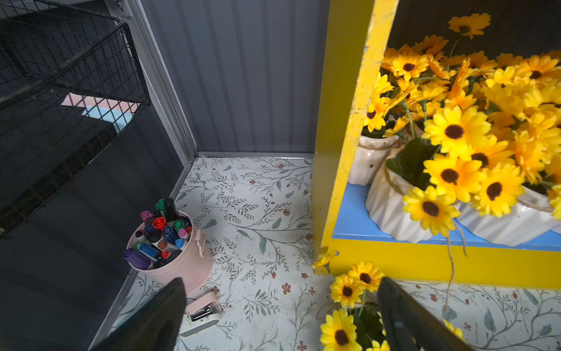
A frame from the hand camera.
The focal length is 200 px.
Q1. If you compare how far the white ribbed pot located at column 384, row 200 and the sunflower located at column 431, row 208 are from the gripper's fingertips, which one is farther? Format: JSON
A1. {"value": "white ribbed pot"}

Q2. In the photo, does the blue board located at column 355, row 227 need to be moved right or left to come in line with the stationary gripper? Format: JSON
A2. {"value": "left"}

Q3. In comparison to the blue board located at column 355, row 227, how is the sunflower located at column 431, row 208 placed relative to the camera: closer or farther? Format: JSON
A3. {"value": "closer"}

